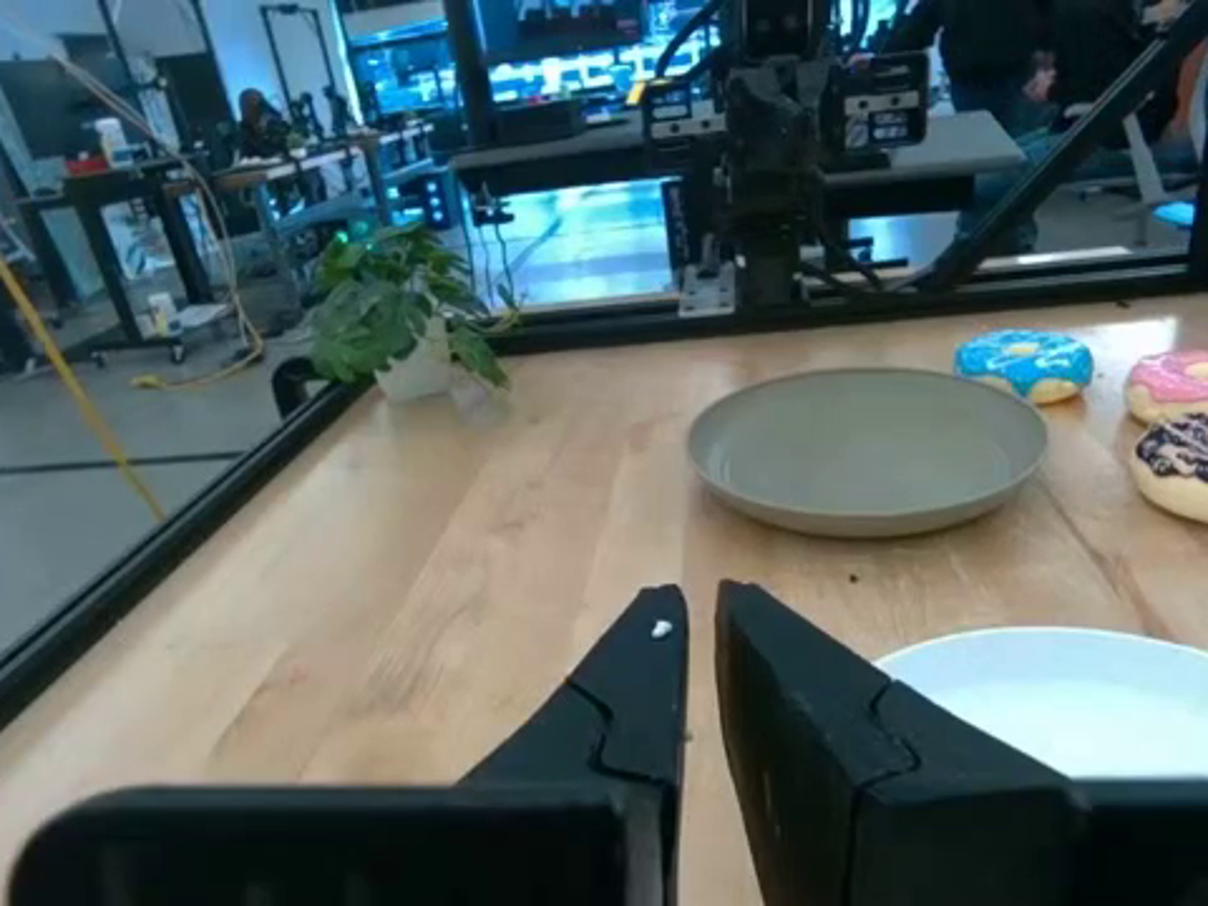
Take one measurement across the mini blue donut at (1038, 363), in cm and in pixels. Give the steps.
Actual size ≈ 7.8 cm
Opposite edges: (968, 342), (1087, 382)
Apparent size = √((1087 − 968)² + (382 − 342)²) = 126 px
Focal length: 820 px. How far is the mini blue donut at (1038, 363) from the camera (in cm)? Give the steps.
Distance = focal length × actual size ÷ apparent size = 820 × 7.8 ÷ 126 = 50.8 cm
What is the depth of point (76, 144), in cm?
355.6
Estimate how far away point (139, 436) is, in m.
3.00
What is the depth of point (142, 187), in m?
3.43
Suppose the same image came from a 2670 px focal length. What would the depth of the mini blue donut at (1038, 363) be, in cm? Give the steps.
Distance = focal length × actual size ÷ apparent size = 2670 × 7.8 ÷ 126 = 165.3 cm
